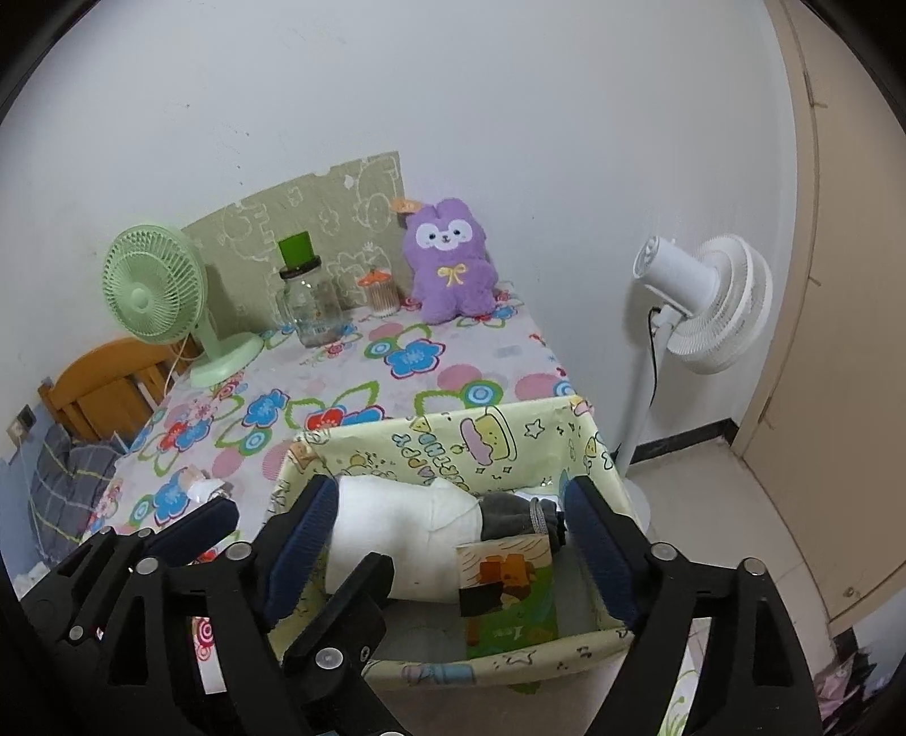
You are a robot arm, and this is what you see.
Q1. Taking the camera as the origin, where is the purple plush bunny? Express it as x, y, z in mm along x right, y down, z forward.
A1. -7, -208, 505

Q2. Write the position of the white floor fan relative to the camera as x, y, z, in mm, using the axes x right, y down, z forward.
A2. 471, -170, 471

